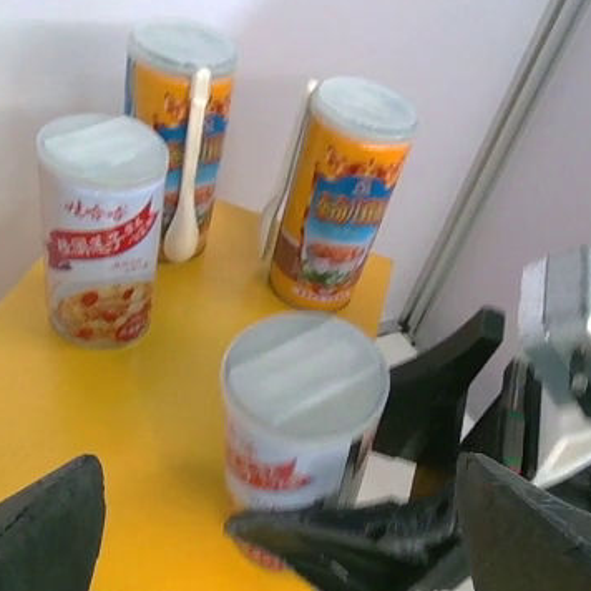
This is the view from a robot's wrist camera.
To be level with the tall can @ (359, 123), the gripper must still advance 27.1 cm.
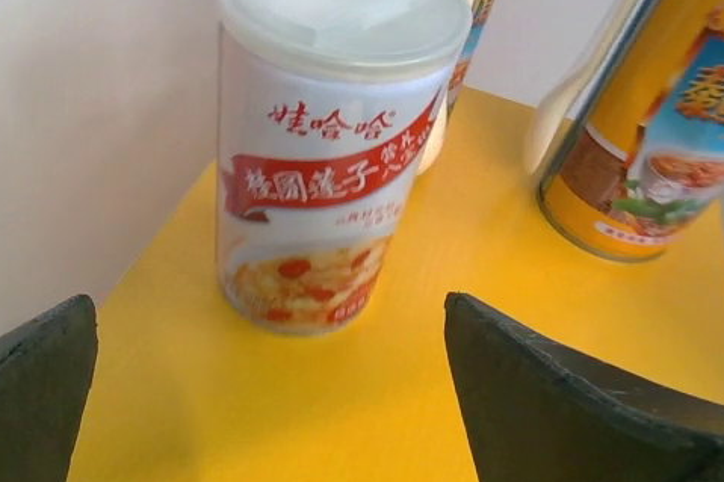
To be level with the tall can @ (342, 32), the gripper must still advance 4.2 cm.
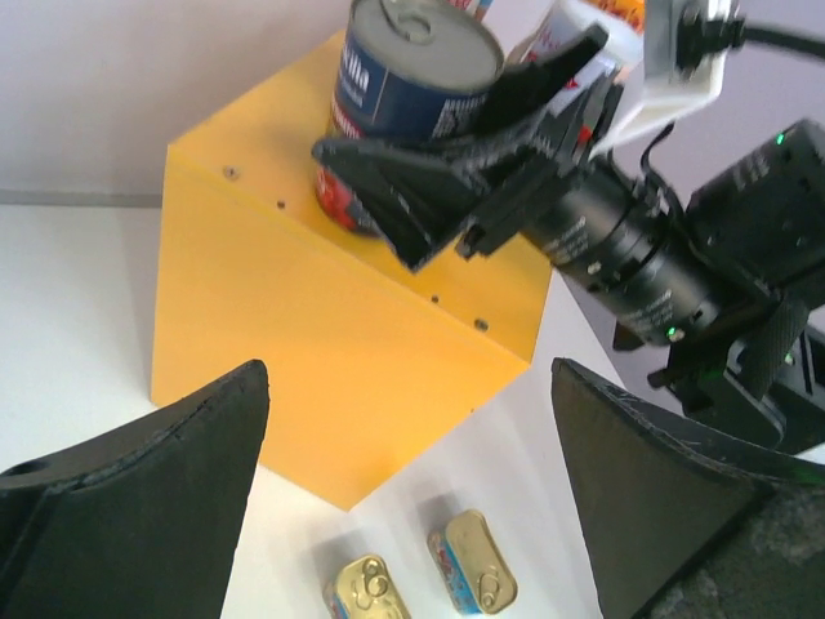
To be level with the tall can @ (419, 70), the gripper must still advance 13.4 cm.
